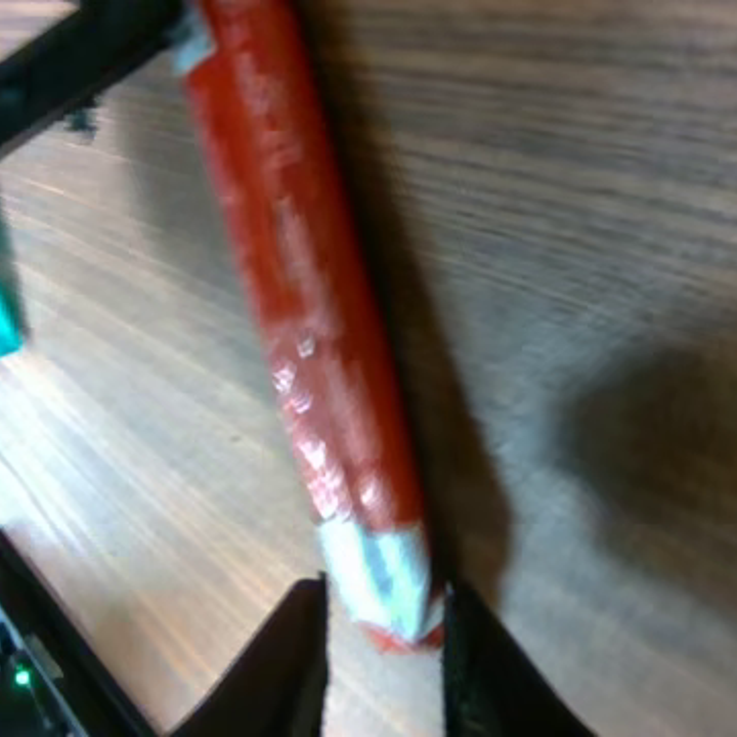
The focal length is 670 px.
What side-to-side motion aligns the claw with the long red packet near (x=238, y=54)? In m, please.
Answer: 0.021 left
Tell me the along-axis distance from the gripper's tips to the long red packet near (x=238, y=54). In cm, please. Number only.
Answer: 3.4
